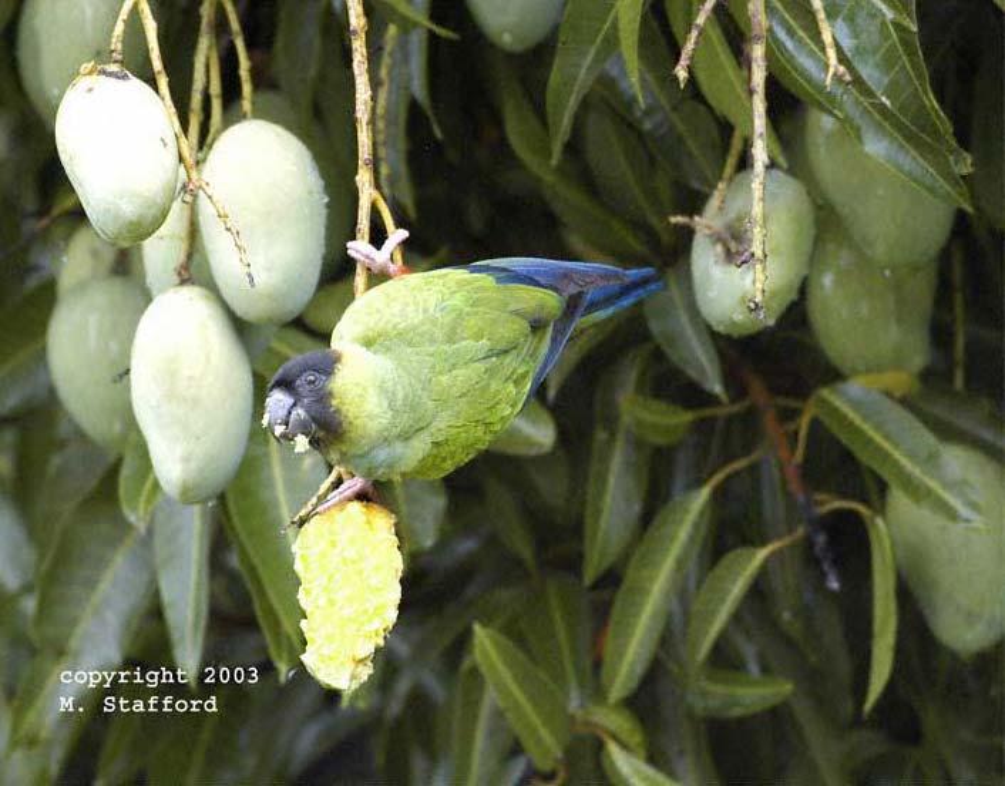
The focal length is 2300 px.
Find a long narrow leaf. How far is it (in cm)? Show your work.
Location: (649, 593)
Opposite edges: (609, 701), (689, 493)
Size in pixels = sqrt((689 - 609)**2 + (701 - 493)**2) = 223 px
Physical size ~ 12.8 cm
Depth = focal length * physical size / size in pixels = 2300 * 12.8 / 223 = 132.0 cm
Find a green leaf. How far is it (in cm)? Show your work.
Location: (268, 534)
Opposite edges: (262, 429), (282, 674)
Size in pixels = sqrt((282 - 262)**2 + (674 - 429)**2) = 246 px
Physical size ~ 13.2 cm
Depth = focal length * physical size / size in pixels = 2300 * 13.2 / 246 = 123.4 cm
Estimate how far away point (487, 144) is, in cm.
147.4
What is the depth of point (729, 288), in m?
1.150
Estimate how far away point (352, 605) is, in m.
0.981
